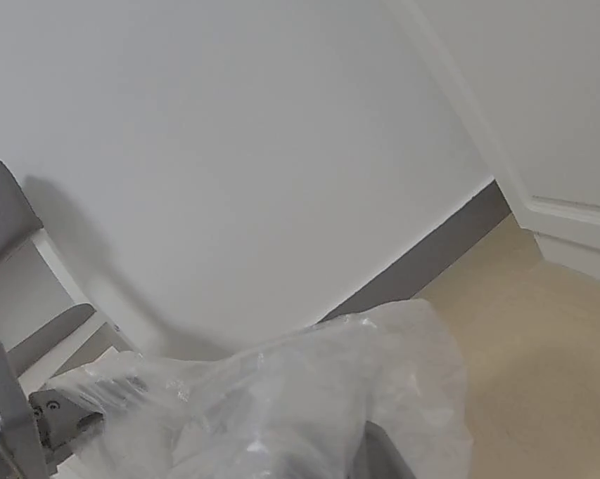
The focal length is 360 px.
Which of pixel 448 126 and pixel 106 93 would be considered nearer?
pixel 106 93

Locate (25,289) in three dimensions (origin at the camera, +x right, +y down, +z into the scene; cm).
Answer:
(-59.4, 10.7, 68.1)

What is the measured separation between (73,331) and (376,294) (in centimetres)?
57.7

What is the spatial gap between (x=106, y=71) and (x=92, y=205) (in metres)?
0.262

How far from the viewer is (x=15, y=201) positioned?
1.856 ft

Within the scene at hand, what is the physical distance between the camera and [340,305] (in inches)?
30.21

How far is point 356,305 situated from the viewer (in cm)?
76.8

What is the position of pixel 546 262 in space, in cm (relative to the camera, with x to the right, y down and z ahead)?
(43.9, 4.2, 55.9)

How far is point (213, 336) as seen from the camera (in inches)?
29.73

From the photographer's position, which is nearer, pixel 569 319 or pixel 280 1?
pixel 569 319

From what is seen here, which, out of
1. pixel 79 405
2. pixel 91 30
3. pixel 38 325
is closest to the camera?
pixel 79 405

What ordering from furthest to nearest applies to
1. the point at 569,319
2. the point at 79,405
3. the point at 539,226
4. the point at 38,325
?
the point at 38,325 > the point at 539,226 > the point at 569,319 > the point at 79,405

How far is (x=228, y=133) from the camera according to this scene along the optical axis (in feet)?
2.218

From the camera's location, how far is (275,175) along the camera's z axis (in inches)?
27.63

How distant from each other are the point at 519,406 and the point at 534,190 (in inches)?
11.71

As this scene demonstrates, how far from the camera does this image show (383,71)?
68.0cm

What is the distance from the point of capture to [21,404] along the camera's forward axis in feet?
0.439

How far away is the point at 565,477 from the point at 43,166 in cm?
95.8

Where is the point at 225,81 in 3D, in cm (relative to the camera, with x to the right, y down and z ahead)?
(-14.5, -30.0, 65.5)

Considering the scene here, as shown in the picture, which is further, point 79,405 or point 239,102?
point 239,102

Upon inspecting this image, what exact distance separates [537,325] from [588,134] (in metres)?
0.306

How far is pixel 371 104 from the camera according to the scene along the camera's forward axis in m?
0.692

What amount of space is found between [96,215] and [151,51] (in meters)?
0.335
